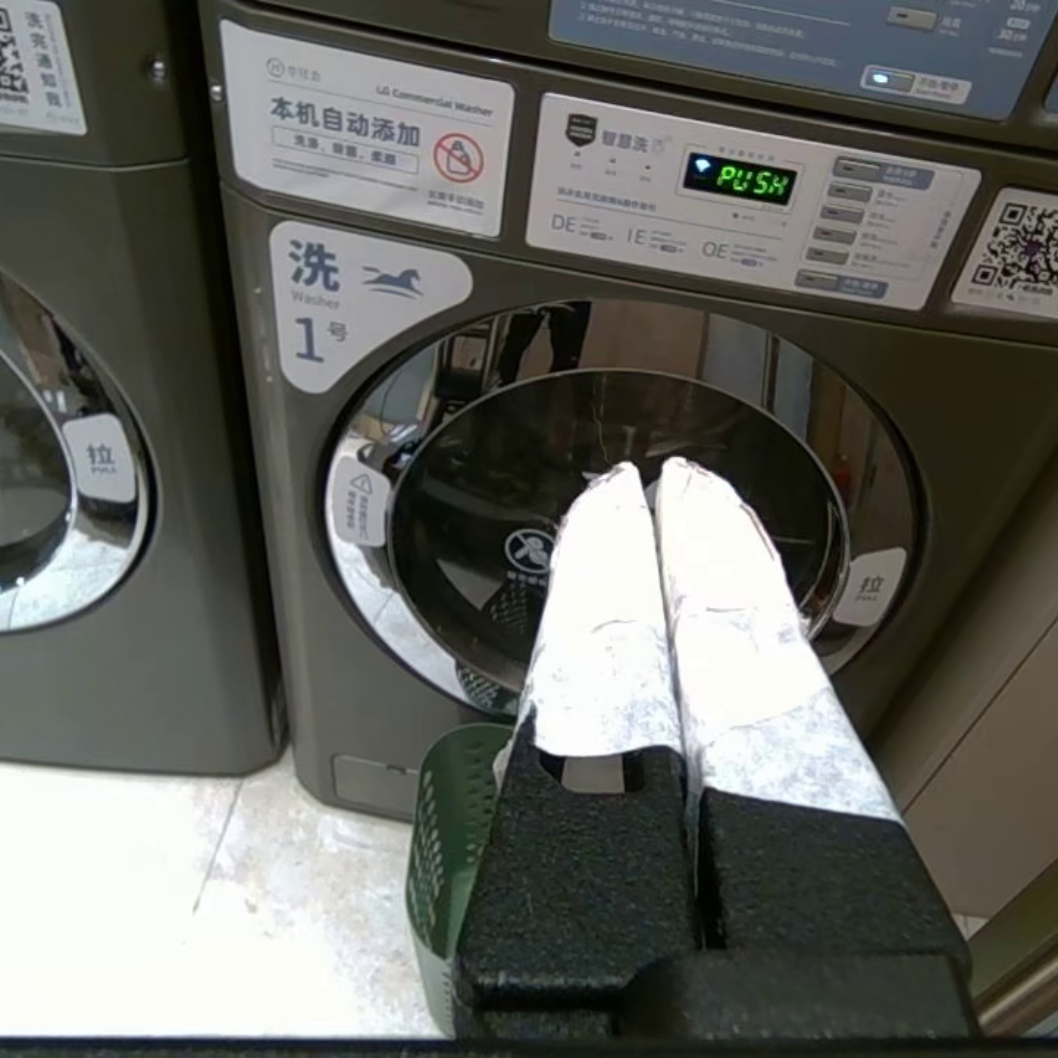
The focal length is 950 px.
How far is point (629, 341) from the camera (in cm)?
70.8
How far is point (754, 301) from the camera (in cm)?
67.5
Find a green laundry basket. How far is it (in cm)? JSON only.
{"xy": [454, 810], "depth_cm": 101.4}
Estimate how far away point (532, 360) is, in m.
0.730
